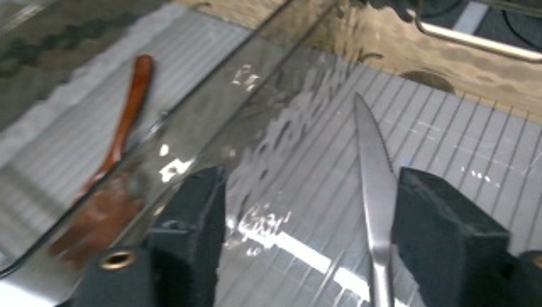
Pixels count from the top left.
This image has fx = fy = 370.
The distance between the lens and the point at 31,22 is 26.7 centimetres.
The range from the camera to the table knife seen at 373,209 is 21.0 centimetres.
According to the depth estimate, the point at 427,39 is 25.3 centimetres from the camera.
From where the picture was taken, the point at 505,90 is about 24.2 centimetres away.
